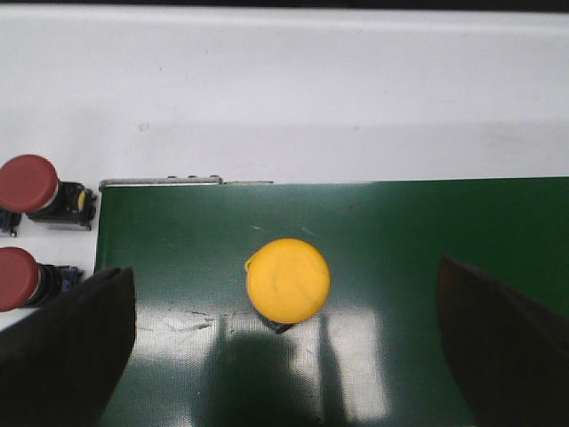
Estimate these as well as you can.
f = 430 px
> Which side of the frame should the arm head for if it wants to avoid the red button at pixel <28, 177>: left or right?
right
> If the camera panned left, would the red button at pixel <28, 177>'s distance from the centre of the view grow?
no
